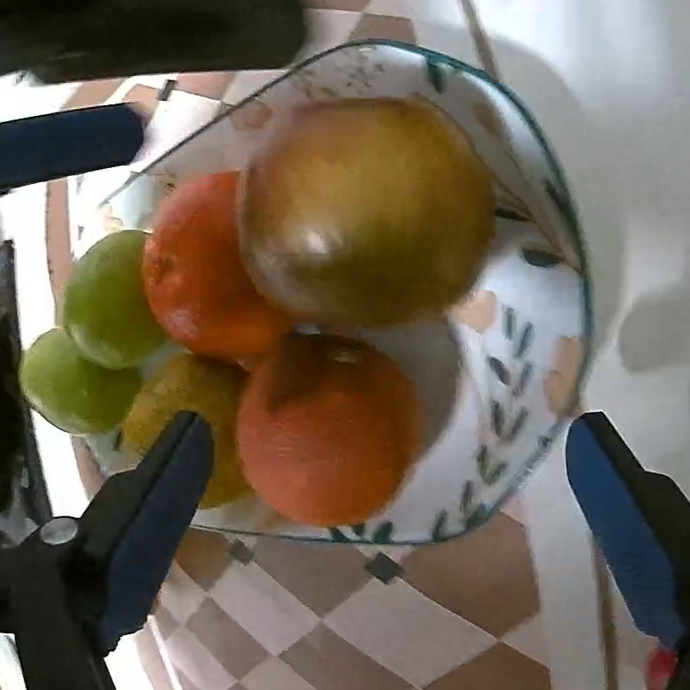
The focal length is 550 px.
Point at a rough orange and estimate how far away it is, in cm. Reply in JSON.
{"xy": [330, 428], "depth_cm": 13.3}
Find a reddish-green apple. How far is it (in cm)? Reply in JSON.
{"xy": [369, 208], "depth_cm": 11.2}
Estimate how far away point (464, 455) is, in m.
0.155
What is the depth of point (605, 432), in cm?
10.0
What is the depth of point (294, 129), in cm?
12.1
